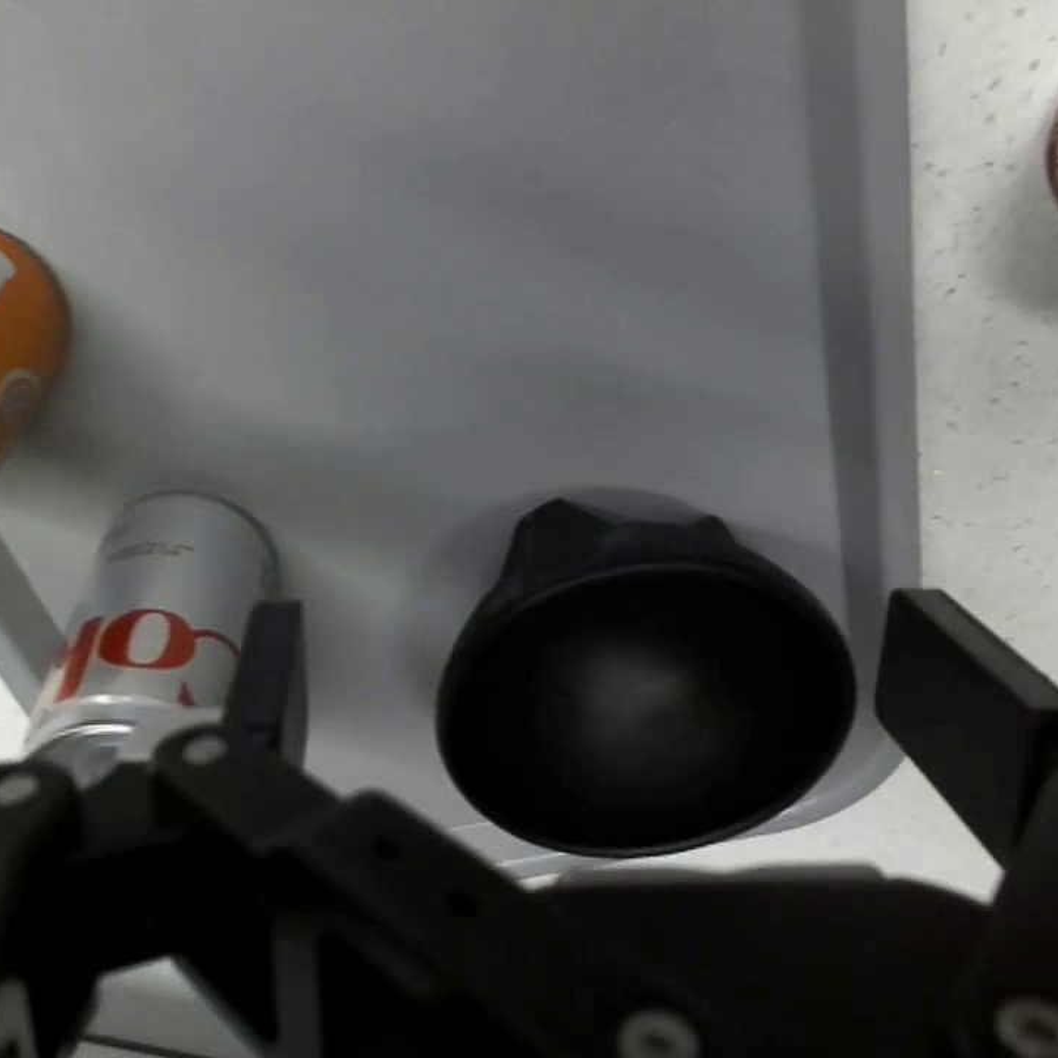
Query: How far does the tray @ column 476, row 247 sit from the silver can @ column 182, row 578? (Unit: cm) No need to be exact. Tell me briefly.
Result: Looks like 12 centimetres.
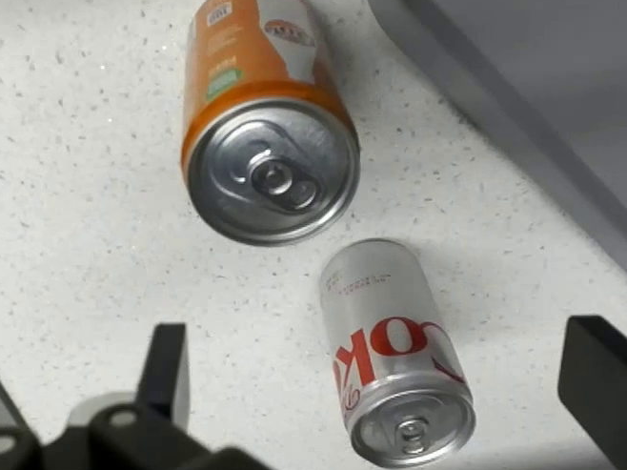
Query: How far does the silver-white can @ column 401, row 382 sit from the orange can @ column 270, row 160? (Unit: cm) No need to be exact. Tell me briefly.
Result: Looks like 13 centimetres.
